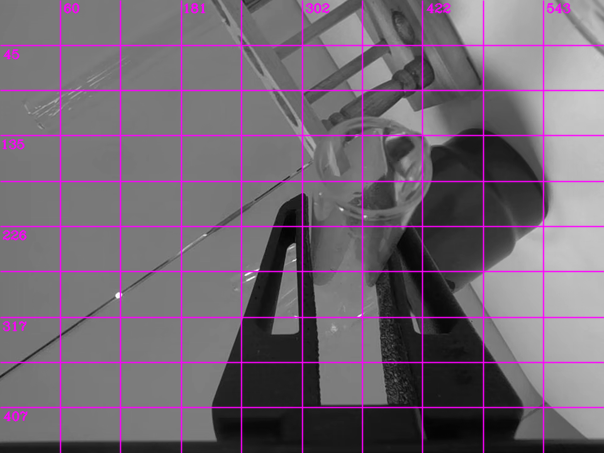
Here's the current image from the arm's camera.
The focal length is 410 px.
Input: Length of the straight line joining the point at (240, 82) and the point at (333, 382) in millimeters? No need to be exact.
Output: 343 mm
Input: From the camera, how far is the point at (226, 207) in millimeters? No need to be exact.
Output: 419 mm
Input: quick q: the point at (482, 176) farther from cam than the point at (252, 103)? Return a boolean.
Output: false
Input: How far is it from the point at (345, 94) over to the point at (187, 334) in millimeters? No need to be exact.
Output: 303 mm
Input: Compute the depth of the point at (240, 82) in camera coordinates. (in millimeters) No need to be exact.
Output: 398 mm
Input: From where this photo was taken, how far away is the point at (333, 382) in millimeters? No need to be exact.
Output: 469 mm
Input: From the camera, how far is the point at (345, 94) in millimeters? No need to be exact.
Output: 410 mm
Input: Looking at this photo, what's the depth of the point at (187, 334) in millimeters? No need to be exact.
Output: 439 mm
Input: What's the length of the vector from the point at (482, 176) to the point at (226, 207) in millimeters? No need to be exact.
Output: 272 mm
